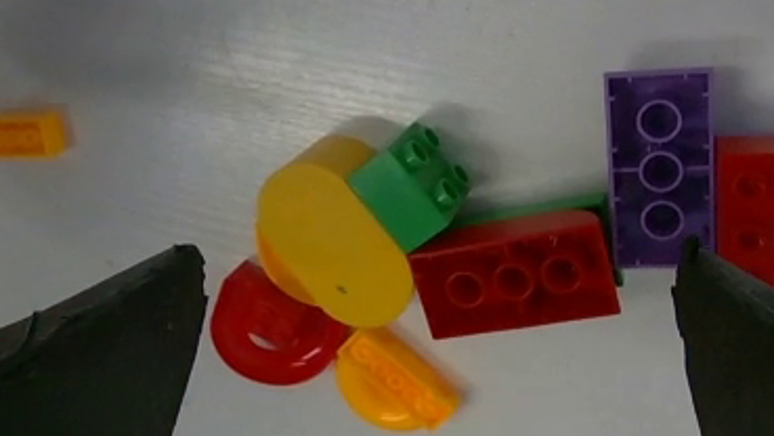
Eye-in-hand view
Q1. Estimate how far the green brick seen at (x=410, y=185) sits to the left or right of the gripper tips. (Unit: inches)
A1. left: 0.5 inches

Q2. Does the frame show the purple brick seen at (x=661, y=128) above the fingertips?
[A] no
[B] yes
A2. [B]

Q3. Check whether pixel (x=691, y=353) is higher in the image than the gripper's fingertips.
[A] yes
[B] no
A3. [B]

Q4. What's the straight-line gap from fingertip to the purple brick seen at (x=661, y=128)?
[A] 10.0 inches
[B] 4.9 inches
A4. [B]

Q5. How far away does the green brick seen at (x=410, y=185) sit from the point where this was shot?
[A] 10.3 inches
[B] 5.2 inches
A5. [A]

